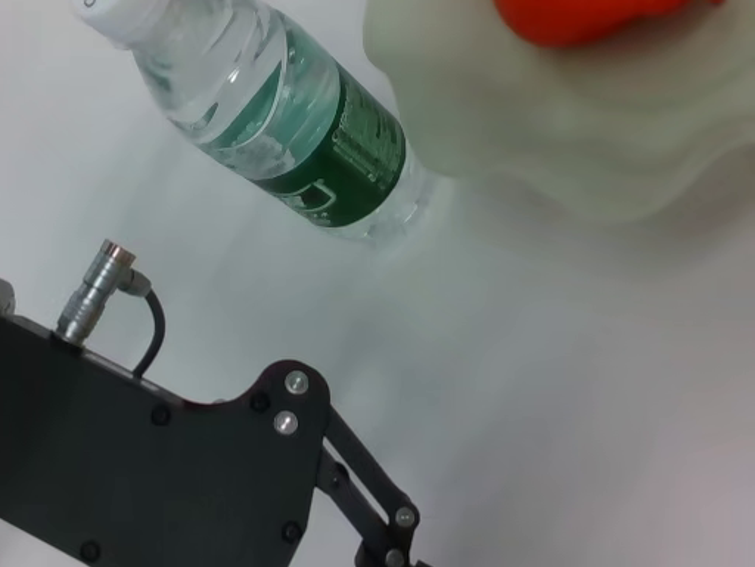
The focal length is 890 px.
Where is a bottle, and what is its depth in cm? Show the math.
Location: (255, 93)
Opposite edges: (204, 152), (295, 24)
Span in the image = sqrt((295 - 204)^2 + (152 - 24)^2) = 157 px
Real span ≈ 5.7 cm
Distance = focal length * real span / span in the image = 890 * 5.7 / 157 = 32.3 cm
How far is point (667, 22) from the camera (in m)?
0.358
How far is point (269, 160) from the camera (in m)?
0.336
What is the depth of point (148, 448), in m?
0.216
